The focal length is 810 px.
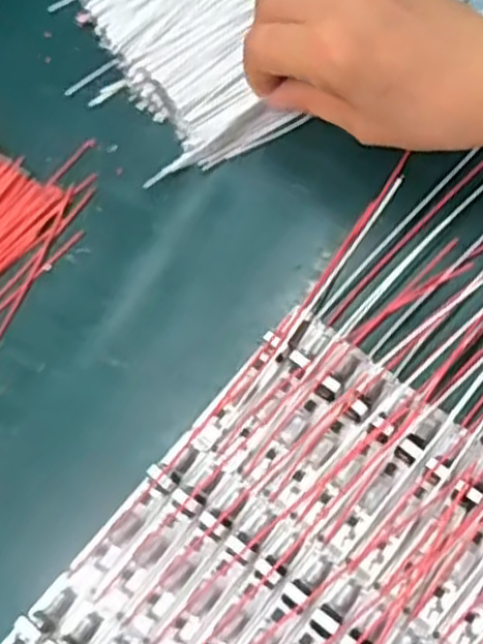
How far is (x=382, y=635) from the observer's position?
0.32 meters

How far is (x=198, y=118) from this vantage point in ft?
1.32

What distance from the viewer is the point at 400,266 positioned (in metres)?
0.37

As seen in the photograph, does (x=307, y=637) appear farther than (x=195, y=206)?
No

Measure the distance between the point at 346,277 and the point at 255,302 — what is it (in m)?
0.04

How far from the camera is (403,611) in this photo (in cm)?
32.5

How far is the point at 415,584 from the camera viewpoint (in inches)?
12.74

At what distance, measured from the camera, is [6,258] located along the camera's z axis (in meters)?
0.40

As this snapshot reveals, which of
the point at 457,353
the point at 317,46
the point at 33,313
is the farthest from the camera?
the point at 33,313

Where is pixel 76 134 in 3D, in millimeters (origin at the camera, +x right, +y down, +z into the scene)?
(-83, -95, 420)

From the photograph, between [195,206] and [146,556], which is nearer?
[146,556]

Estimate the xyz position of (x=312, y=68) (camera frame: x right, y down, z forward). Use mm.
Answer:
(30, -104, 326)

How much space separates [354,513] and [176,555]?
0.251 ft

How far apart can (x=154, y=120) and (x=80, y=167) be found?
0.04 meters

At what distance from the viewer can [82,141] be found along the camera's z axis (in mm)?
418

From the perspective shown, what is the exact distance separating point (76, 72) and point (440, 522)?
0.29 m

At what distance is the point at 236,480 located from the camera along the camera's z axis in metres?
0.35

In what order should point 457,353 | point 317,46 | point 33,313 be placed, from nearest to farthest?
point 317,46, point 457,353, point 33,313

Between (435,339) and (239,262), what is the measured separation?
10.1cm

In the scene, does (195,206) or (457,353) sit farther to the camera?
(195,206)

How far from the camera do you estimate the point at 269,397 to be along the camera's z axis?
360mm

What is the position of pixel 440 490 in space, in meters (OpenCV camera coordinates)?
(0.084, 0.071, 0.334)

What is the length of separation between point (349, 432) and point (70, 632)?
0.456 feet
